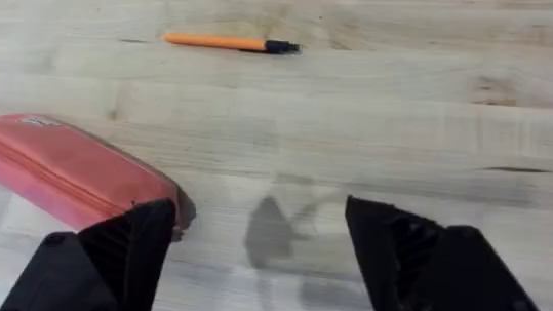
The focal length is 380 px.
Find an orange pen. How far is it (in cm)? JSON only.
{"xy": [270, 46], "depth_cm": 37.2}
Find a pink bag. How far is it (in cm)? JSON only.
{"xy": [79, 179], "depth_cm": 32.3}
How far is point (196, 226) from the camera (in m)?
0.39
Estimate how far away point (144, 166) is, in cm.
38.5
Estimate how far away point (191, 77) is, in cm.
40.1
